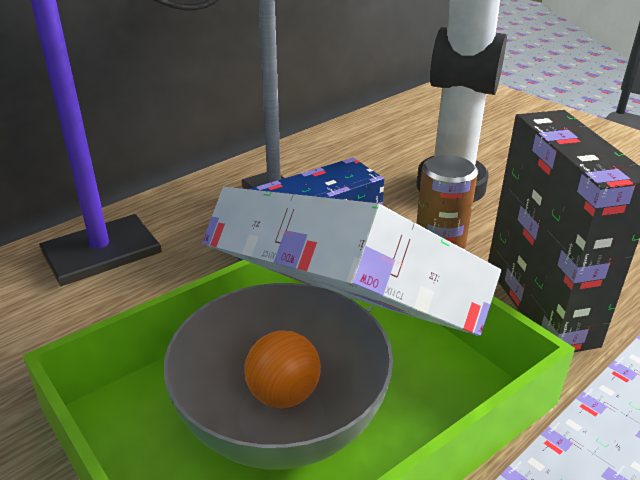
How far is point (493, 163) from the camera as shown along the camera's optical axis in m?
1.043

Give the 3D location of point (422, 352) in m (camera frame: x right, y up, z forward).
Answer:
(0.109, -0.119, 0.687)

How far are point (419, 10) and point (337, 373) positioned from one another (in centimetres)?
87.7

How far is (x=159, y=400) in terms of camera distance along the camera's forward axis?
632 millimetres

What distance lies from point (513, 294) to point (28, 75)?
2.139 feet

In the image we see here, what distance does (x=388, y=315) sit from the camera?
2.413 ft

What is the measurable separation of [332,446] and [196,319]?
0.186m

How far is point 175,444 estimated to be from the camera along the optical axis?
0.589 m

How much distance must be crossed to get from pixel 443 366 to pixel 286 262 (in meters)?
0.256

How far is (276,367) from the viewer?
578 millimetres

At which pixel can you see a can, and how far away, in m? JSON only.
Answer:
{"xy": [447, 197], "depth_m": 0.766}

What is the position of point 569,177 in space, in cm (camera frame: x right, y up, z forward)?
(23.7, 5.9, 61.5)

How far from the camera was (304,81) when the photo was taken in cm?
114.0

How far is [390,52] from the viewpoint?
1.264 m

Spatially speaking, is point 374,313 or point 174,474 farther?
point 374,313

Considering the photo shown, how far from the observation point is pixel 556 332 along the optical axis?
0.673 m

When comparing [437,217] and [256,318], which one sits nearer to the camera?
[256,318]

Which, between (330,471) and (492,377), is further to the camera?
(492,377)
